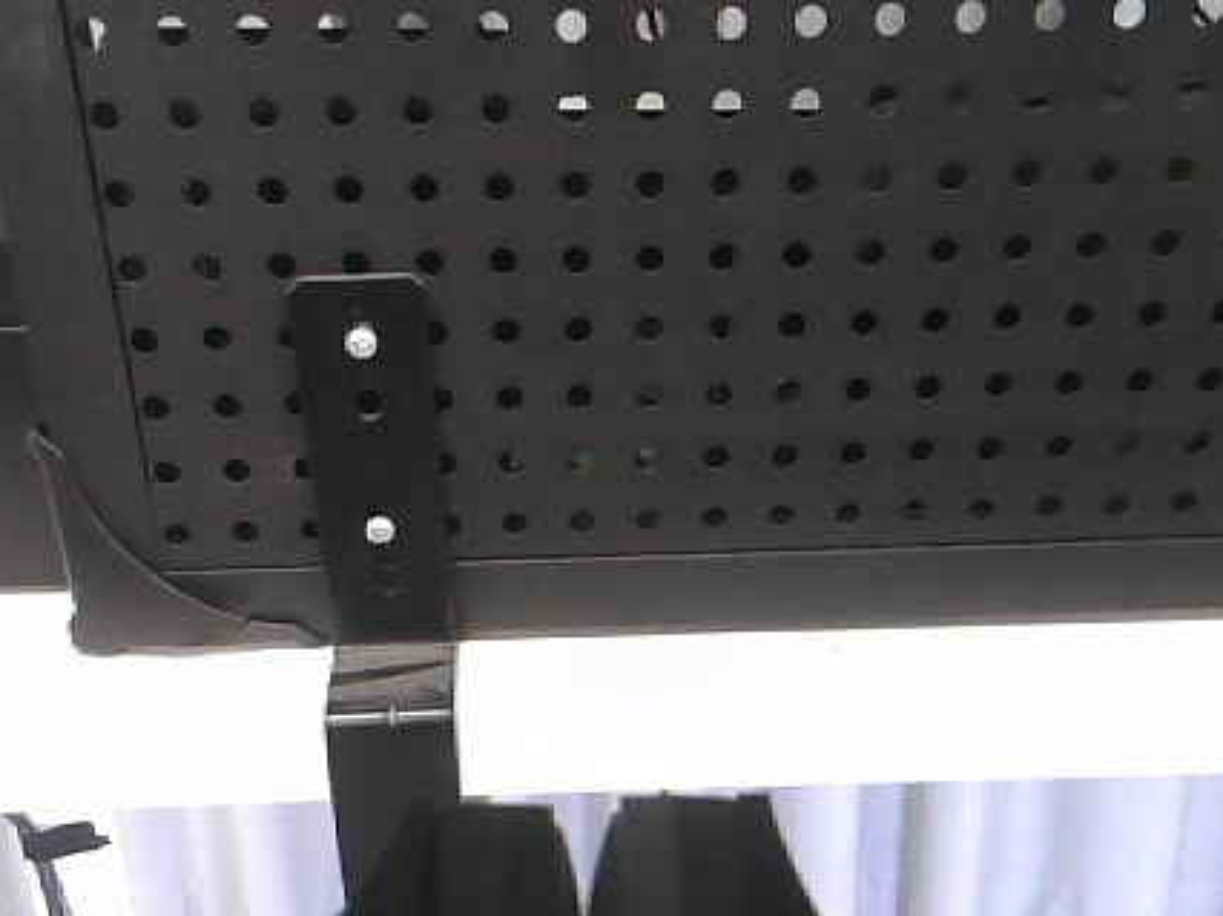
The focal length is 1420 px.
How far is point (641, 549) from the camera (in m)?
0.35
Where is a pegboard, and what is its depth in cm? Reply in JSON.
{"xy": [825, 231], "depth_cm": 31.7}
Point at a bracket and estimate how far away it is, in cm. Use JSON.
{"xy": [360, 325], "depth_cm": 31.6}
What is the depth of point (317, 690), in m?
0.35
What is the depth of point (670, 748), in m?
0.34
